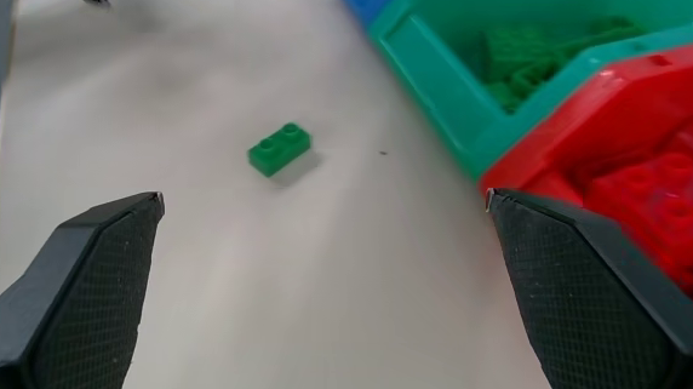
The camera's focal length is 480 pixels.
To group a napkin with the red block located at (x=586, y=143), which side of the photo, right or left, should it be placed on? Right.
From the viewpoint of someone looking back toward the camera, is the green block located at (x=288, y=143) left of the red block located at (x=586, y=143)? No.
If the camera focused exactly on the red block located at (x=586, y=143), would the green block located at (x=288, y=143) be blurred because it lies in front of the focus or behind the focus? Behind the focus.
Does the green block located at (x=288, y=143) fail to be nearer the lens than the red block located at (x=586, y=143)? Yes.
